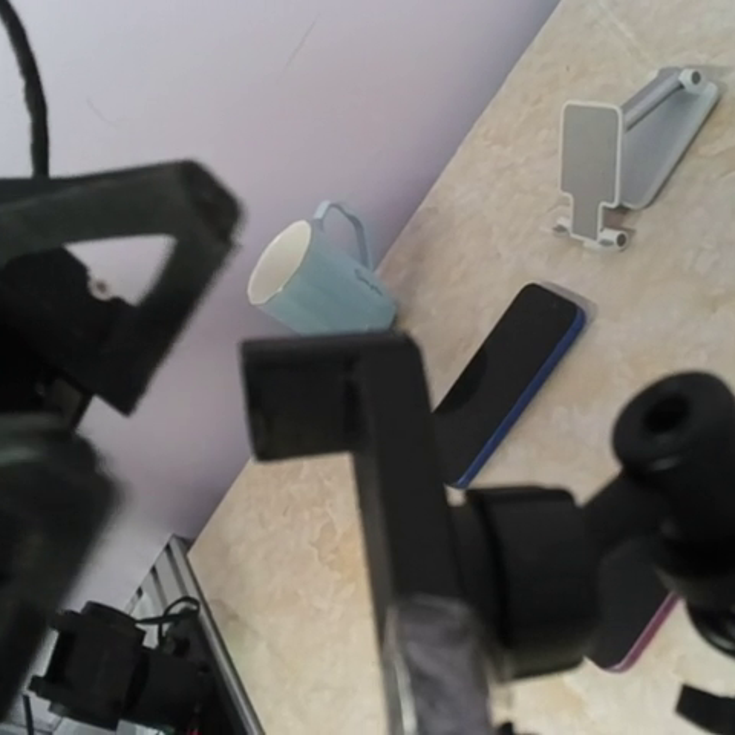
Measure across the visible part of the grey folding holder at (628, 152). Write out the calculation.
Real size ≈ 14.1 cm
Edges: (558, 233), (662, 69)
Apparent size = sqrt((662 - 558)^2 + (233 - 69)^2) = 194 px
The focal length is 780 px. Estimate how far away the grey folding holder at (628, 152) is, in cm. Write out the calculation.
Distance from the camera = focal length * real size / apparent size = 780 * 14.1 / 194 = 56.7 cm
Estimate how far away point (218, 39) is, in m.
0.668
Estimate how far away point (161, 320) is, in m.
0.169
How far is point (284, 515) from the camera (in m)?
0.660
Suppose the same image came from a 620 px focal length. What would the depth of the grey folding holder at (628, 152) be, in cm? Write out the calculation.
Distance from the camera = focal length * real size / apparent size = 620 * 14.1 / 194 = 45.1 cm
